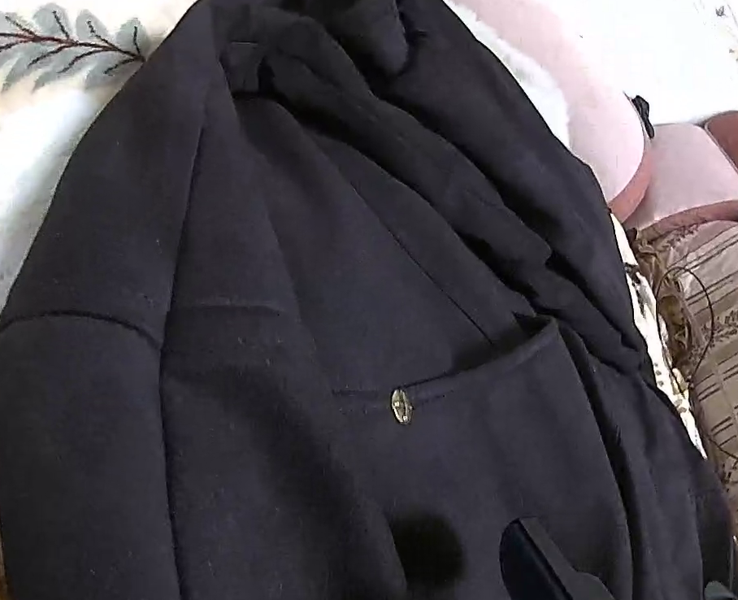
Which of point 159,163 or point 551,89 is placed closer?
point 159,163

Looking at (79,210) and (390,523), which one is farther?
(390,523)

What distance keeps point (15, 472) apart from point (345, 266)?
11.5 cm

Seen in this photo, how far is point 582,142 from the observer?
787 mm

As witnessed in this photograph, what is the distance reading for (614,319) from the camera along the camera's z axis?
365 mm

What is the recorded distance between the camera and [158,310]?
89 mm

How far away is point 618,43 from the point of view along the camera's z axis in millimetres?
907

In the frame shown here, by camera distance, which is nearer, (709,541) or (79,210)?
(79,210)

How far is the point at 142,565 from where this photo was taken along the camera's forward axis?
61 millimetres

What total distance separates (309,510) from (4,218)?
0.378 ft

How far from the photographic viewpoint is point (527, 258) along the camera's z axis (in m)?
0.290

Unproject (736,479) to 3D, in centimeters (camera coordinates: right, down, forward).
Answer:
(61.0, 25.4, 61.4)

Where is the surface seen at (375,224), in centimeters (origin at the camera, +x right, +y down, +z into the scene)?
(0.3, -2.9, 19.2)

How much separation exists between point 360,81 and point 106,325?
0.181m

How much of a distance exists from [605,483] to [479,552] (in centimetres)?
7.3

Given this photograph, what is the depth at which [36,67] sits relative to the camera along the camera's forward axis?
13.8 cm

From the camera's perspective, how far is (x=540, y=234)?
0.295 metres
